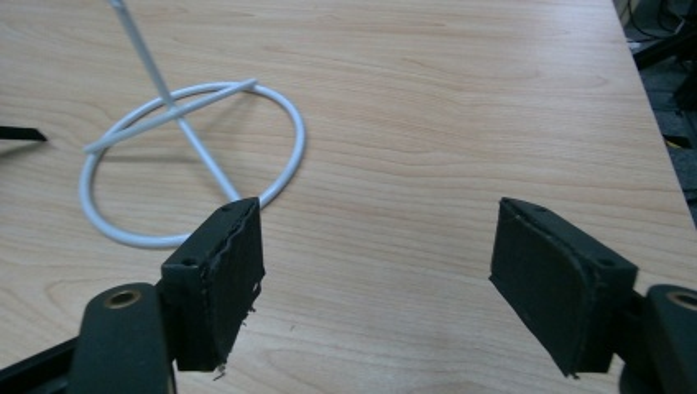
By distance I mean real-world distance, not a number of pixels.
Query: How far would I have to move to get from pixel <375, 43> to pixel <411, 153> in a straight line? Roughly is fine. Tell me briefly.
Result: Close to 124 millimeters.
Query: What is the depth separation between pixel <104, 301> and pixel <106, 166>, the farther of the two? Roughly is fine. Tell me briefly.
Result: Around 157 millimeters deeper.
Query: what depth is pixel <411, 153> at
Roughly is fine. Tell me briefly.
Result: Roughly 208 millimeters from the viewpoint.
